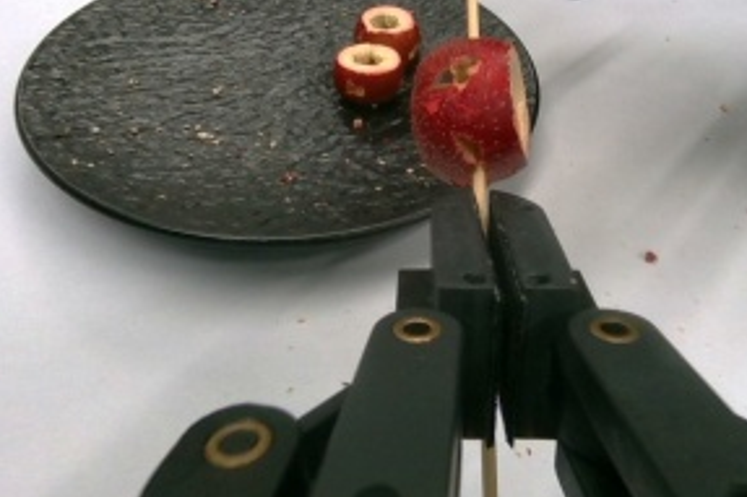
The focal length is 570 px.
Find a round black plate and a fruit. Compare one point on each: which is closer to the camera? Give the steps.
Round black plate: pixel (188, 123), depth ~ 22.3 cm
Fruit: pixel (472, 120), depth ~ 8.9 cm
Depths: 8.9 < 22.3
Closer: fruit
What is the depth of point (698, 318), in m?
0.192
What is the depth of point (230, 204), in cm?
18.8
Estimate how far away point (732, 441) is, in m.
0.052
